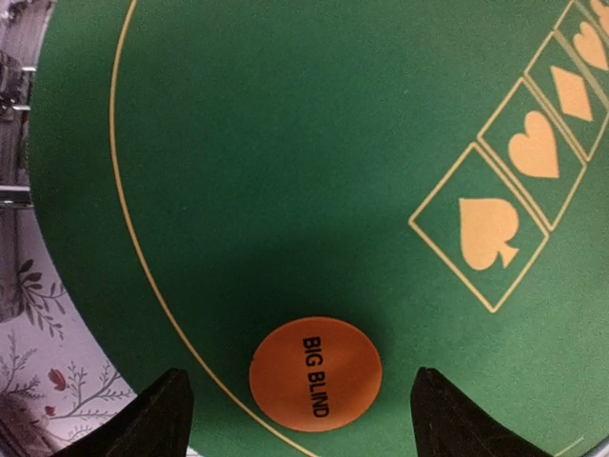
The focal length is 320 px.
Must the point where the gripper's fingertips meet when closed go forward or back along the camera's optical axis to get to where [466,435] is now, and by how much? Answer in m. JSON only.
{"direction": "back", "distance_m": 0.035}

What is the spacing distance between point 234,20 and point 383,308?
12.3 cm

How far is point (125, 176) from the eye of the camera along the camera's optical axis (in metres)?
0.105

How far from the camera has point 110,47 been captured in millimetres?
102

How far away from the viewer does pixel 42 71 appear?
0.096 metres

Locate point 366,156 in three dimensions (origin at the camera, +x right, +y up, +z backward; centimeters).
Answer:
(2.3, 2.3, -11.0)

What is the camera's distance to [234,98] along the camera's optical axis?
0.108 meters

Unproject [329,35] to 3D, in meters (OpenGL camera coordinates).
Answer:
(0.010, 0.071, -0.108)

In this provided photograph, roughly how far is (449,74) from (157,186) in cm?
11.9

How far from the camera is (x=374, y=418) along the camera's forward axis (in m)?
0.113

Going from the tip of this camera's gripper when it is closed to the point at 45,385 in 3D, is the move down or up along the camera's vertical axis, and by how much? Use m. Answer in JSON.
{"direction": "down", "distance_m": 0.028}

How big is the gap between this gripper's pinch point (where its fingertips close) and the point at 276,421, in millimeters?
29

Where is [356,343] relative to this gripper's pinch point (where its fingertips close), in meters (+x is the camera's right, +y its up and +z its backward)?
(0.019, 0.010, -0.014)

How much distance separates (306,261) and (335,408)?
5.8 cm

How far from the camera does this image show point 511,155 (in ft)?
0.367

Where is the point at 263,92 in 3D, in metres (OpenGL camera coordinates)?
(-0.014, 0.046, -0.108)

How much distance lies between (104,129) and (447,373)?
165 millimetres

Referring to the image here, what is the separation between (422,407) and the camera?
87 mm

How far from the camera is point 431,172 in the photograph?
0.111 meters

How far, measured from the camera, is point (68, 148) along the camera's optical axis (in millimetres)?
101

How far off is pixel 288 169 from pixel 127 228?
0.062m

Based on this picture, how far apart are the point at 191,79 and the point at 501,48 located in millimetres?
132
